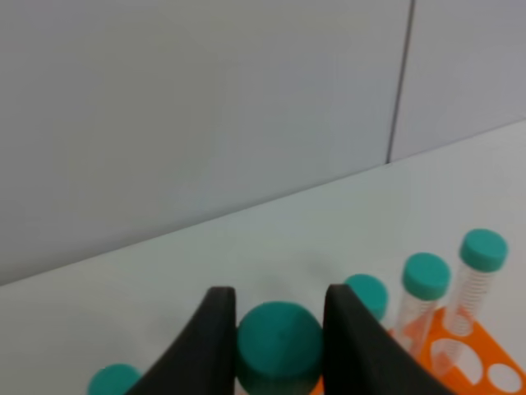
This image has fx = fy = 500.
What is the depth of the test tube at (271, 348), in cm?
10.6
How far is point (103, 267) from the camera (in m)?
0.353
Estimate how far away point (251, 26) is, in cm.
31.1
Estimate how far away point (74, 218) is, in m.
0.342
